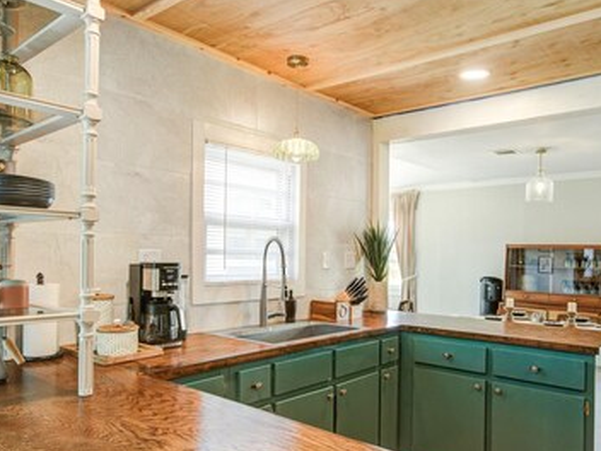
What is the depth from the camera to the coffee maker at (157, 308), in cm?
219.3
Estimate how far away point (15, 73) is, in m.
1.475
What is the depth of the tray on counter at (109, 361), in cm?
189.7
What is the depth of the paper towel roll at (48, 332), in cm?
175.9
